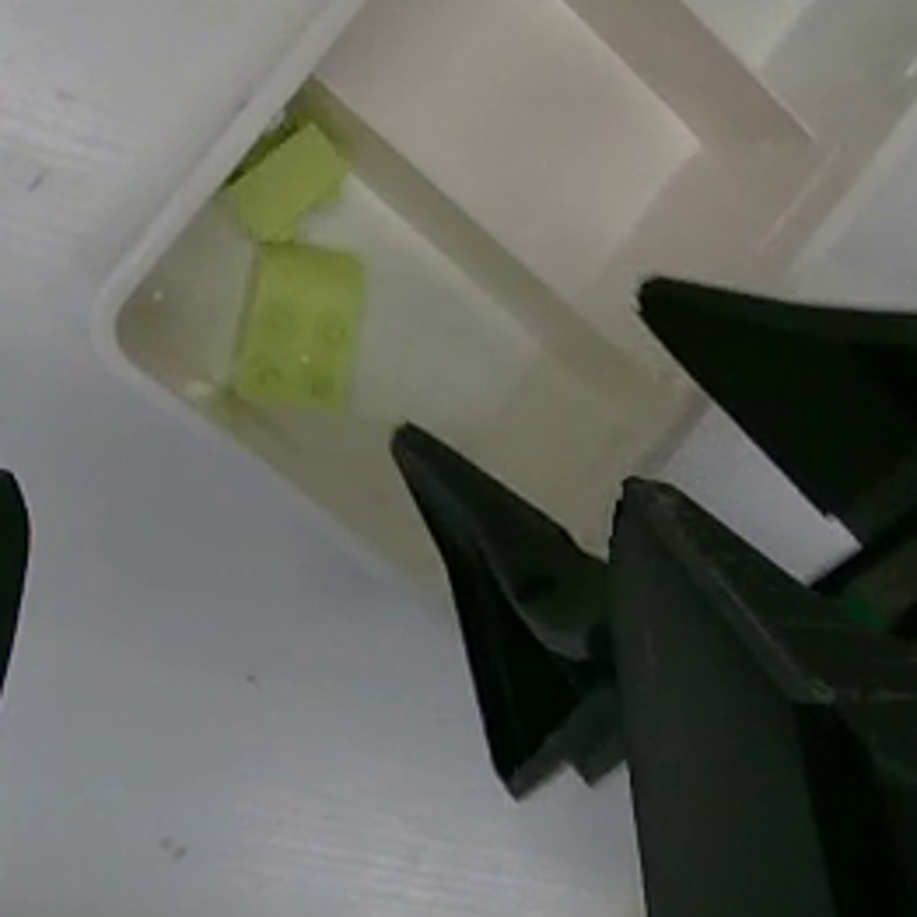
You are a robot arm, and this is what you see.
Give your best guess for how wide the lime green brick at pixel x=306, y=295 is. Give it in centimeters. about 3.4 cm
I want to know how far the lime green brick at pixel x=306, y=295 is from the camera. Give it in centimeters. about 40.0 cm
